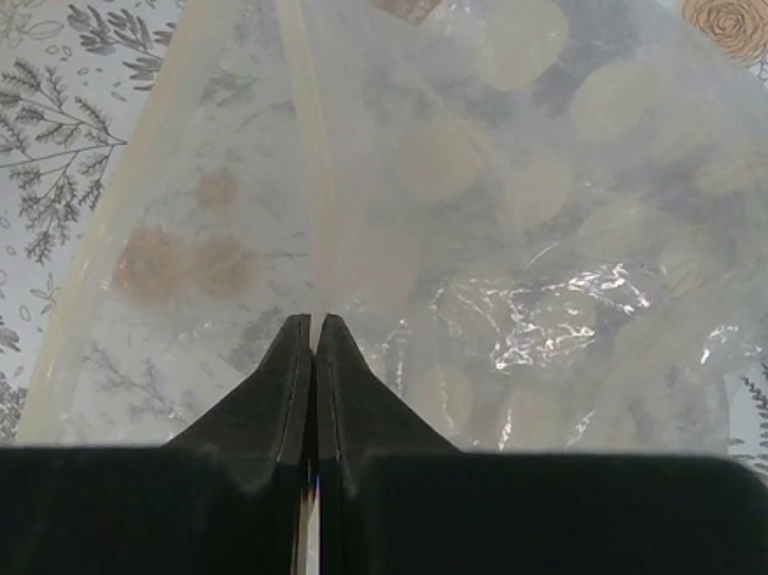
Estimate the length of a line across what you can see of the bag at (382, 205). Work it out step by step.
Real size: about 29.8 cm
Endpoints: (147, 105), (747, 361)
Apparent size = sqrt((747 - 147)^2 + (361 - 105)^2) = 652 px
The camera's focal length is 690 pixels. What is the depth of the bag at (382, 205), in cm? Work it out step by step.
Distance = focal length * real size / apparent size = 690 * 29.8 / 652 = 31.5 cm
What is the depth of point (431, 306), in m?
0.342
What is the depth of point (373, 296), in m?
0.347
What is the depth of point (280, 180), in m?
0.345
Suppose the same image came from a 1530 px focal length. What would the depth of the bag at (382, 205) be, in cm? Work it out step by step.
Distance = focal length * real size / apparent size = 1530 * 29.8 / 652 = 69.9 cm
